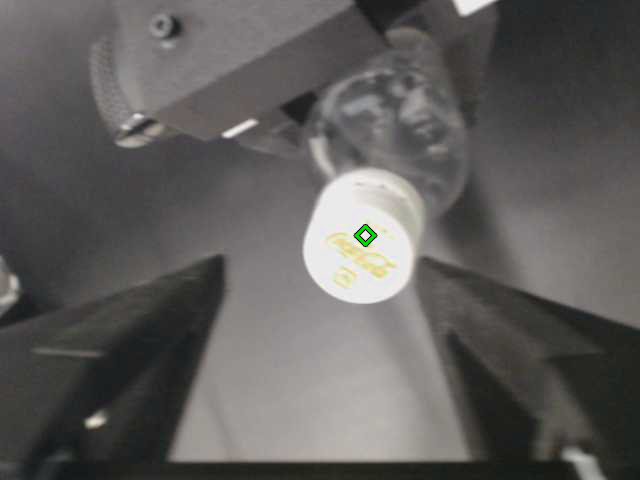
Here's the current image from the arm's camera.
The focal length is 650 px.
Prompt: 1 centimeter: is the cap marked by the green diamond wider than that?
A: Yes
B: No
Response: A

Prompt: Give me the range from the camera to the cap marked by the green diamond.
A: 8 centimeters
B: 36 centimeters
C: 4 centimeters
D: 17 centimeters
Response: D

